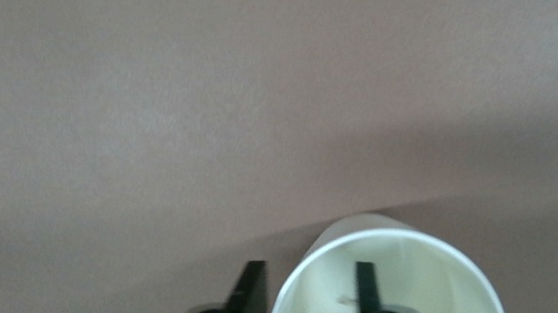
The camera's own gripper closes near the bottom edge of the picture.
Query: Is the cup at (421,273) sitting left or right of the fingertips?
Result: Right
